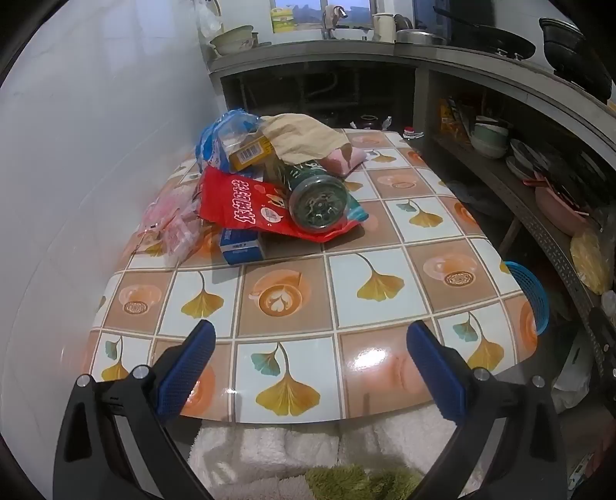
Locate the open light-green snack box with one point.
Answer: no open light-green snack box in view
I'd like the distance from the camera to the point at (354, 82).
Answer: 111.6 cm
Does the photo show a red plastic snack bag?
Answer: yes
Is the point at (259, 455) located more distant from the camera compared to the glossy leaf-patterned table at (385, 246)?
Answer: no
How far does the camera sit from the point at (142, 347)?
Answer: 20.1 cm
